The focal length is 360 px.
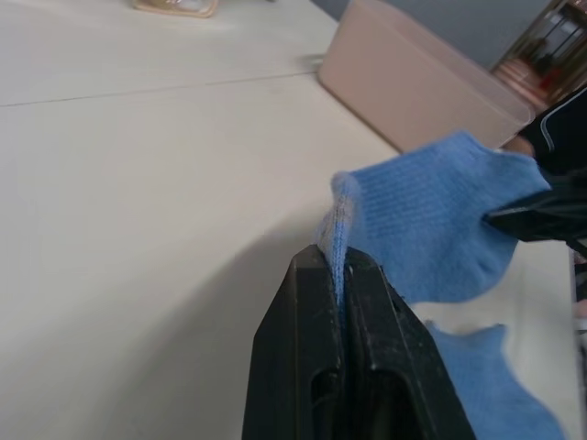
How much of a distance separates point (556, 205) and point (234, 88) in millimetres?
272

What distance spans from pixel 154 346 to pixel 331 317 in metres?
0.11

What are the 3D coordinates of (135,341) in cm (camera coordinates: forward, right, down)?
(14.6, -6.4, 4.9)

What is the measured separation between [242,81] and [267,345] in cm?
33.6

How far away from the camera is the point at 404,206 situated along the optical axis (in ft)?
0.48

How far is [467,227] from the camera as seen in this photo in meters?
0.17

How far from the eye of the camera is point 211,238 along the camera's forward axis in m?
0.20

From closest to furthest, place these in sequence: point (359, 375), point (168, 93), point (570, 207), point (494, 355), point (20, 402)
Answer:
point (359, 375), point (20, 402), point (570, 207), point (494, 355), point (168, 93)

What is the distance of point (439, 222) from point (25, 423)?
0.17 metres

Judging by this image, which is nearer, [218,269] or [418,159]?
[418,159]

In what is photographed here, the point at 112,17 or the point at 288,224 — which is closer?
the point at 288,224

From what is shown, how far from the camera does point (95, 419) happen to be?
12.2 cm

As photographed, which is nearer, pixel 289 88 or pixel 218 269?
pixel 218 269

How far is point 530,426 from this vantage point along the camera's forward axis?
19.6cm

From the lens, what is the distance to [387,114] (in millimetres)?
410

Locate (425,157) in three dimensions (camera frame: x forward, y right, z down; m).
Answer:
(0.145, 0.053, -0.025)

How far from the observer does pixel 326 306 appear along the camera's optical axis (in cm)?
6.5

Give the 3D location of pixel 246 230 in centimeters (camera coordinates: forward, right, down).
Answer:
(21.6, -2.7, 0.7)

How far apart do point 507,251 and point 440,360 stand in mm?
146

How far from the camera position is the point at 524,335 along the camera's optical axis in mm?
274

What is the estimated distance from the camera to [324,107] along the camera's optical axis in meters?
0.40

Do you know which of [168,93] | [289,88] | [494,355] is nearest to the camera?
[494,355]
